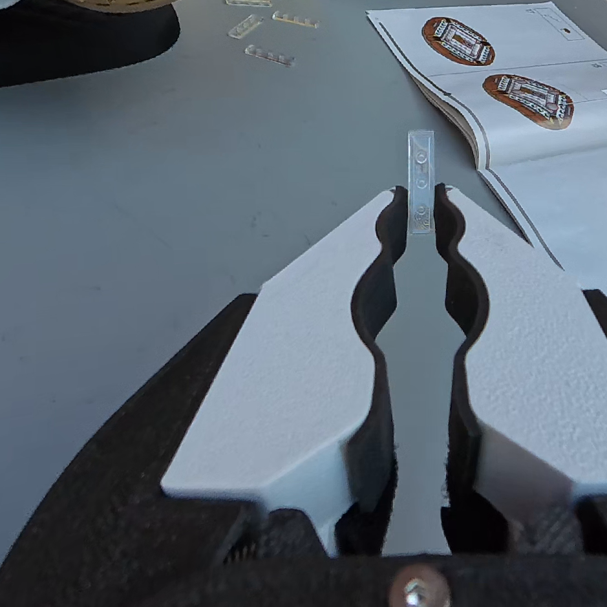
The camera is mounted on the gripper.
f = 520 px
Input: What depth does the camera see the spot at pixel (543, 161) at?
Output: 276 millimeters.
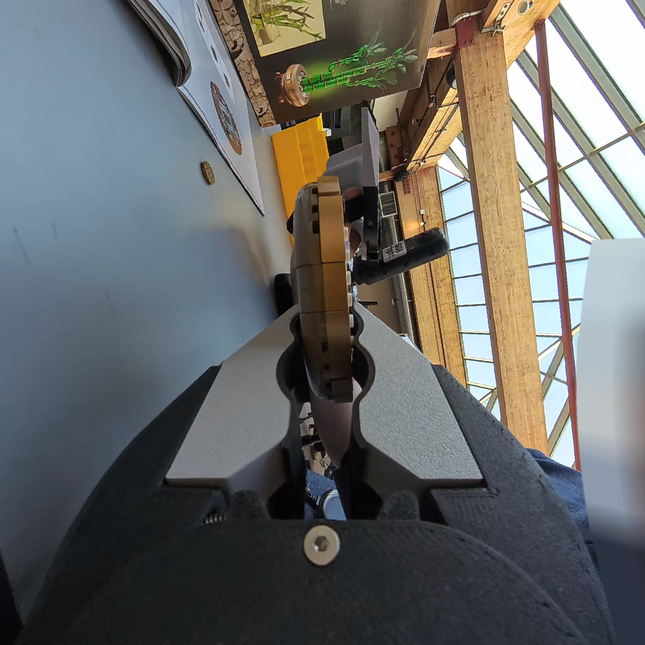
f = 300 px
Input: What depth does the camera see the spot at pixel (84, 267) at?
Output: 108 millimeters.
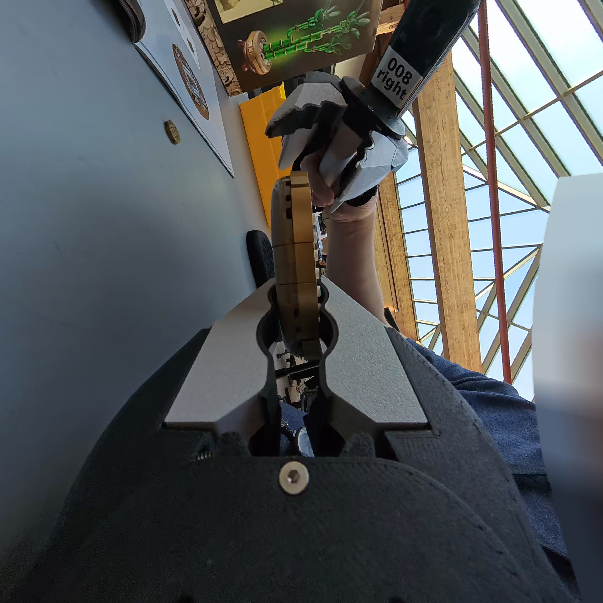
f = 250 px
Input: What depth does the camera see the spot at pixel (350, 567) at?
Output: 40 millimeters.
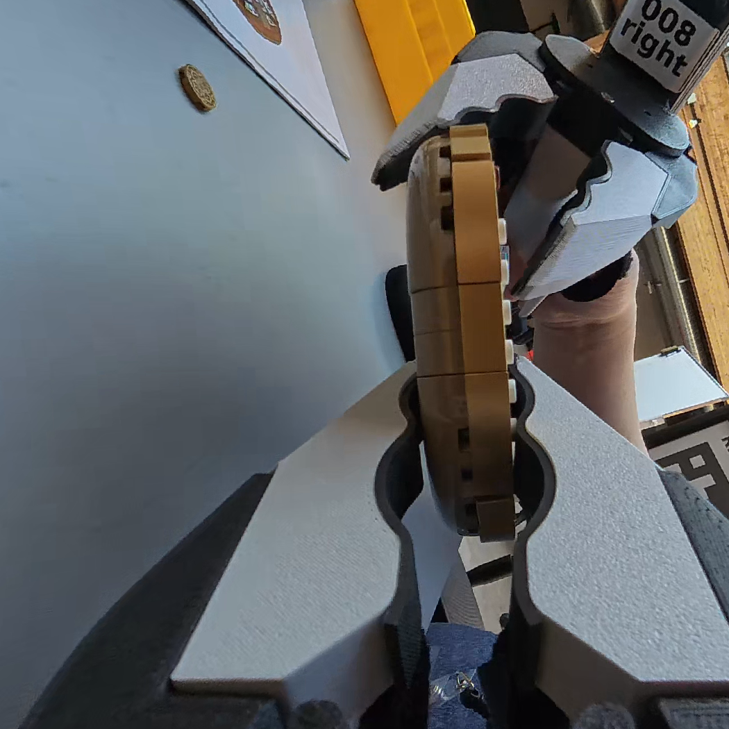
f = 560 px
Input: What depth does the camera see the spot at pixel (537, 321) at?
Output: 330 millimeters.
